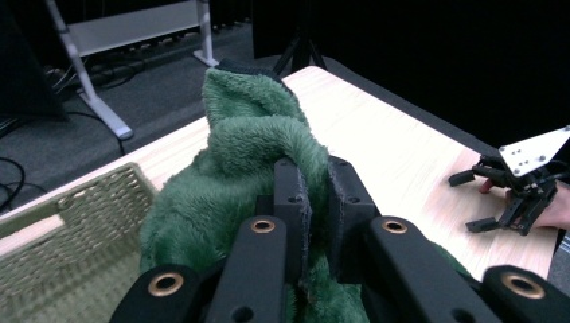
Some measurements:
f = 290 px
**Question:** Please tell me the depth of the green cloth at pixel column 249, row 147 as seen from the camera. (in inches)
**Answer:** I'd say 4.7 inches.

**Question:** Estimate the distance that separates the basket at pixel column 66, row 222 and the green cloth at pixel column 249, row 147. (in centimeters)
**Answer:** Approximately 31.0 centimeters.

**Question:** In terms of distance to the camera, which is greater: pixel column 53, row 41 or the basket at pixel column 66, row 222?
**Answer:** The farther one is pixel column 53, row 41.

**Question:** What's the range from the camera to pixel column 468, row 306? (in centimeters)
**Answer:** Maybe 4.9 centimeters.

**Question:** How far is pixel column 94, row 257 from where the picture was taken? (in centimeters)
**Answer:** 36.6 centimeters from the camera.

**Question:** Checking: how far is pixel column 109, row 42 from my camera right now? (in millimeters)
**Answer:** I'd estimate 1519 millimeters.

